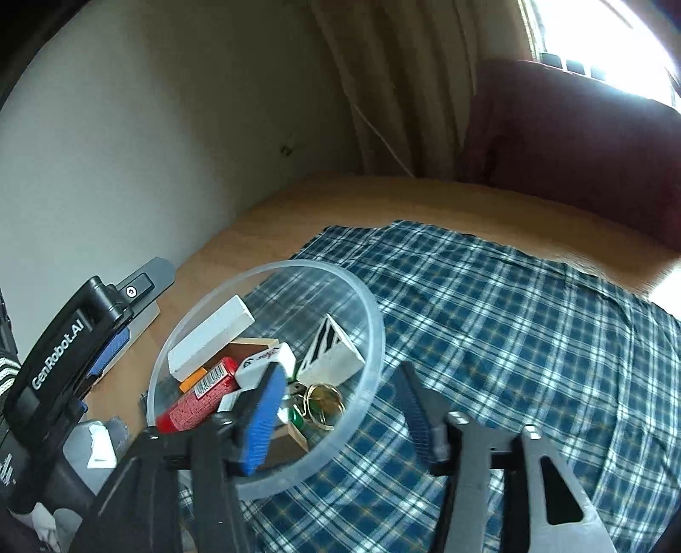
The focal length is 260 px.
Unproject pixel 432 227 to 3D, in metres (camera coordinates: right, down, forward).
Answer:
(0.111, -0.089, 0.301)

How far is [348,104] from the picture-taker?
55.7cm

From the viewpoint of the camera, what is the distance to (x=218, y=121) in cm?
41.9

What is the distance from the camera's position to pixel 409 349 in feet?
0.64

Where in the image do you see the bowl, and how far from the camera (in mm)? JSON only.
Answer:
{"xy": [374, 362], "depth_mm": 156}

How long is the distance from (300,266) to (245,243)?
0.710 feet

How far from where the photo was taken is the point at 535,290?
191 millimetres

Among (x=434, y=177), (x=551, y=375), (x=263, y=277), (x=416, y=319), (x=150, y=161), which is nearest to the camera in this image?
(x=551, y=375)

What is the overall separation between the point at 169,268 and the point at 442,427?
0.15 metres

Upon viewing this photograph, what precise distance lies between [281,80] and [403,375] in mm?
684

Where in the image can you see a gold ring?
(324,397)

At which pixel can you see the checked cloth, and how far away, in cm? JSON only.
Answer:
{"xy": [510, 318], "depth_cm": 18.4}

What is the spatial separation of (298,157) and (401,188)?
318 millimetres

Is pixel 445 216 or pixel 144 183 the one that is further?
pixel 144 183

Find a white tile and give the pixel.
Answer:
[262, 365]

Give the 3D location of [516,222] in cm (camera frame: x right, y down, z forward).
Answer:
(22.2, -9.9, 27.0)

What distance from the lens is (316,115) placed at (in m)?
0.56

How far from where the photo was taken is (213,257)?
1.407 feet

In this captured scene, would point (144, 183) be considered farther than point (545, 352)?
Yes

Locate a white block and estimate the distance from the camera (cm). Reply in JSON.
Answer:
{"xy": [210, 337], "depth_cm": 19.6}

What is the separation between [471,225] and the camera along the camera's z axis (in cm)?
28.7

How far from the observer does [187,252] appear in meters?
0.49

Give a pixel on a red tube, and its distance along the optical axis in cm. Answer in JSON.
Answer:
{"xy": [195, 401], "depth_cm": 16.2}
